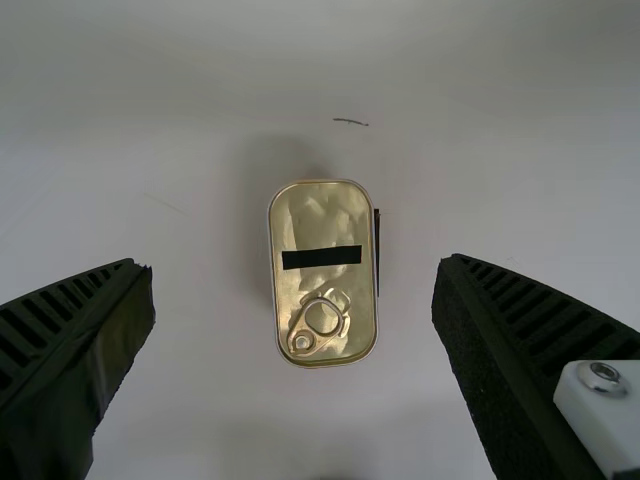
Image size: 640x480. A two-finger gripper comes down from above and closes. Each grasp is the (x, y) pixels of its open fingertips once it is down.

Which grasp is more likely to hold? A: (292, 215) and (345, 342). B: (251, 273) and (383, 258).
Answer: B

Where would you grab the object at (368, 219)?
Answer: [[251, 273], [382, 262]]

